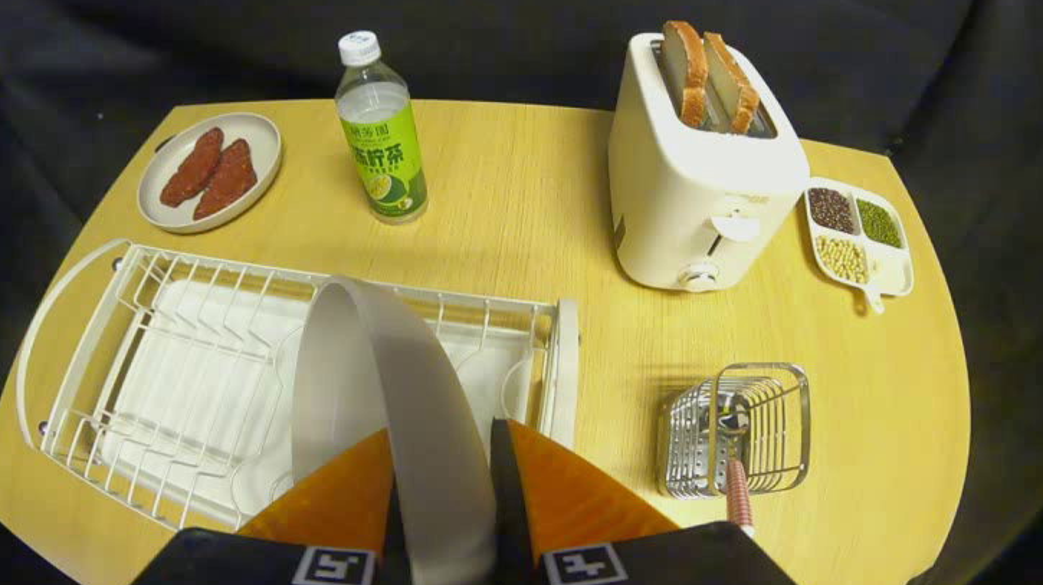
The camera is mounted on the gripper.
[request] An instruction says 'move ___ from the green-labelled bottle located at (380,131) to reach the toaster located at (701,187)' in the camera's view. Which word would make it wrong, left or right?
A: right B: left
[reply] B
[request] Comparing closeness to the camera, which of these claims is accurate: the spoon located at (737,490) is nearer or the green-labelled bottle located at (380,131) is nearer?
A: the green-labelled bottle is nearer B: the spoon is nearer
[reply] B
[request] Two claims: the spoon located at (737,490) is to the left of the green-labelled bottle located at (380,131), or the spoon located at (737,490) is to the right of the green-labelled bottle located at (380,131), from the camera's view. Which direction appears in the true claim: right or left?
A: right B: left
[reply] A
